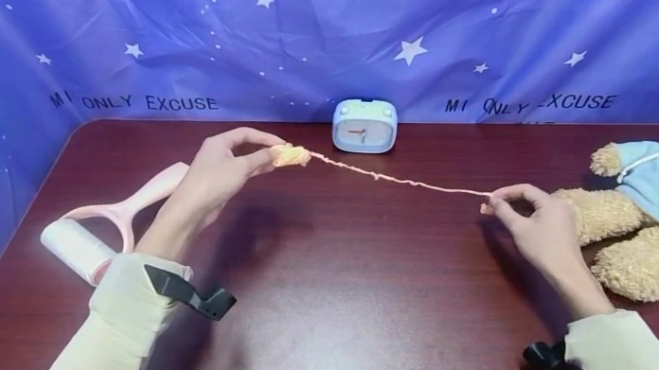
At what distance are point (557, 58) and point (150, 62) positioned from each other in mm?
565

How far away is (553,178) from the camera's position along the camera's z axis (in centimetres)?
62.4

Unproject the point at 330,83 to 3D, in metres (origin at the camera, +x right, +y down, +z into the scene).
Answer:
(0.002, -0.158, 0.614)

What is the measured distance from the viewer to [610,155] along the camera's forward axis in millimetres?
573

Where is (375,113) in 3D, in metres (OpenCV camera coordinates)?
(0.062, -0.108, 0.597)

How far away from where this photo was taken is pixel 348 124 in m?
0.62

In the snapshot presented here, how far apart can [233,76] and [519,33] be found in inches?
15.47

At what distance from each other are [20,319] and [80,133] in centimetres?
33.5

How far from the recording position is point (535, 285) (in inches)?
20.88

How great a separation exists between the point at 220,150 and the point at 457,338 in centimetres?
34.2

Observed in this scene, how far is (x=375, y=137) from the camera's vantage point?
642 millimetres

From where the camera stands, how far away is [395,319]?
50.4 cm

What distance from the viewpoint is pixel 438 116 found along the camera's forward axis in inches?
27.83

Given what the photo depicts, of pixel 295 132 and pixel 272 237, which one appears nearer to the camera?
pixel 272 237

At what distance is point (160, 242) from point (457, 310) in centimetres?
34.0

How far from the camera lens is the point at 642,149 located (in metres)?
0.55

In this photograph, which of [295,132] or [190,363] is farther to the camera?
[295,132]

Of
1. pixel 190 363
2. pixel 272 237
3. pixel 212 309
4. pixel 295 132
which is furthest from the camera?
pixel 295 132

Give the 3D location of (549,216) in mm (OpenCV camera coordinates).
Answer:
(229, 37, 462)

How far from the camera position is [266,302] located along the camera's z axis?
517 mm

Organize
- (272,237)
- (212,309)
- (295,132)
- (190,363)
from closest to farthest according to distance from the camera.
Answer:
(212,309) → (190,363) → (272,237) → (295,132)

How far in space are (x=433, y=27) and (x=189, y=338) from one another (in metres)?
0.50
